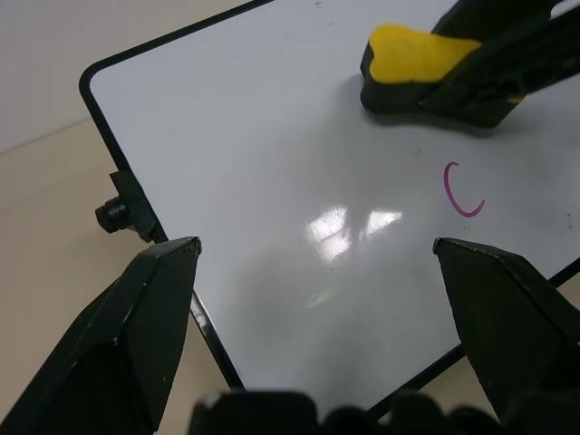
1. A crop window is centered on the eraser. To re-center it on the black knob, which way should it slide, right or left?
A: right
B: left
B
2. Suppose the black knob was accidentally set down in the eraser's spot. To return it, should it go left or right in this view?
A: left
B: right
A
